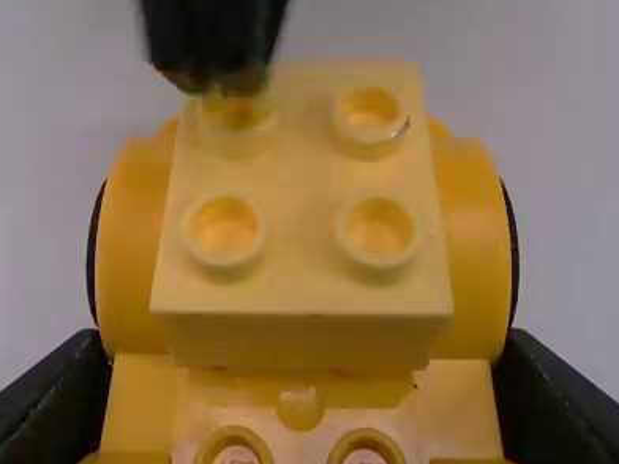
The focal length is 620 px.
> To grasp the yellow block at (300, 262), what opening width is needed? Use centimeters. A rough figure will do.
3 cm
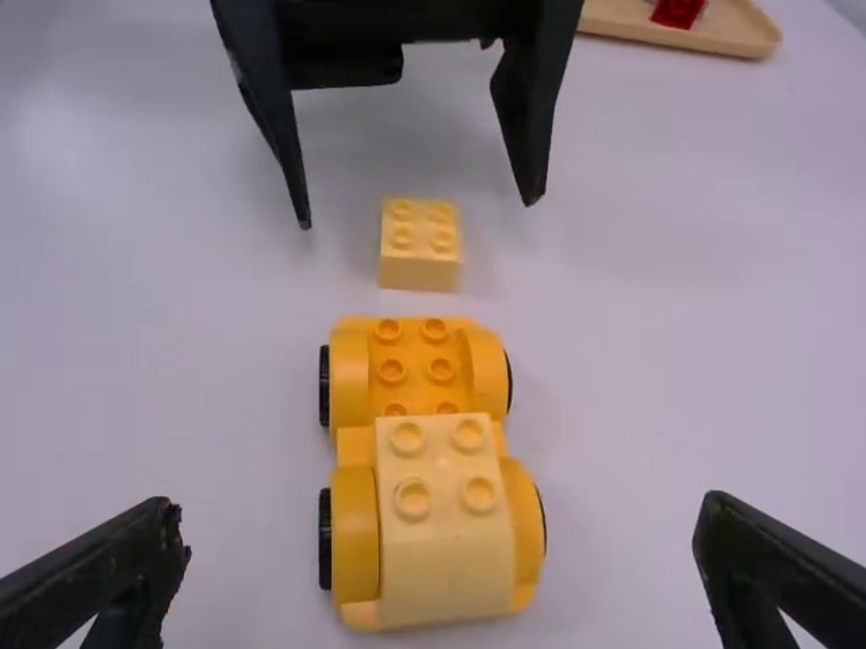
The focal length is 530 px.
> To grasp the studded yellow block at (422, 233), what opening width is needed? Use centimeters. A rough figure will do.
3 cm
